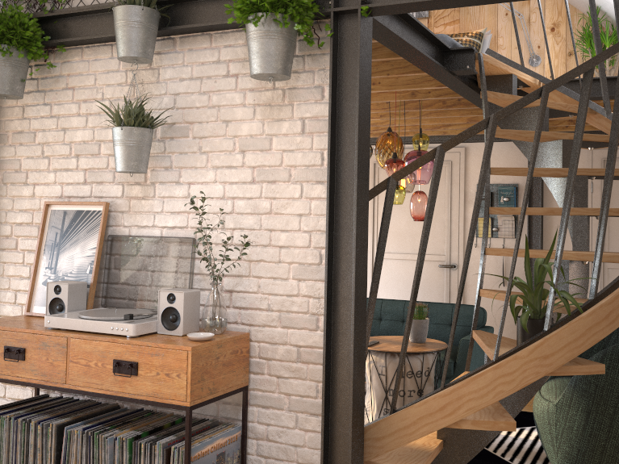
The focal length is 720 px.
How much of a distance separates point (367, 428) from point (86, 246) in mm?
1630

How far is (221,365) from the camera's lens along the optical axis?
120 inches

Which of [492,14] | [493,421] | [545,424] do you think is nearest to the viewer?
[493,421]

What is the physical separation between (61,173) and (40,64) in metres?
0.61

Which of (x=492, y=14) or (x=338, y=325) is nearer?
(x=338, y=325)

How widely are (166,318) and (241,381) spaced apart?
426 millimetres

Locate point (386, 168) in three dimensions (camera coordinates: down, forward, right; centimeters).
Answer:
(-46, 509, 56)

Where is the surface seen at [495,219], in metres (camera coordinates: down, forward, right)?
(-0.13, 7.43, 1.96)

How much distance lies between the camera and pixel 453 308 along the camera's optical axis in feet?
20.3

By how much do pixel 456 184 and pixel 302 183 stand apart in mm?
4749

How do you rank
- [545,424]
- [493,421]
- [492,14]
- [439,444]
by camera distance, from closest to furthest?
1. [493,421]
2. [439,444]
3. [545,424]
4. [492,14]

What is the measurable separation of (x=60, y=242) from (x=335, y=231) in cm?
151

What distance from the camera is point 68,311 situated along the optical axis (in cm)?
340

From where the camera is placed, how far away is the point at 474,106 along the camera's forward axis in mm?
5440

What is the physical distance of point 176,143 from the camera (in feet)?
11.3

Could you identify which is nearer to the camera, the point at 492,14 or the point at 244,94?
the point at 244,94

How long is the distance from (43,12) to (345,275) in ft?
7.22

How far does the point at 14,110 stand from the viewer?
3.95 meters

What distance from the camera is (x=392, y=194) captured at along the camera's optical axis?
315 centimetres

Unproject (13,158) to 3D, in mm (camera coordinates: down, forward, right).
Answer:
(-400, 3947, -1599)

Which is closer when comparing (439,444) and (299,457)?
(299,457)

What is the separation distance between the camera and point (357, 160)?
292 cm

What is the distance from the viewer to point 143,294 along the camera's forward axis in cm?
350
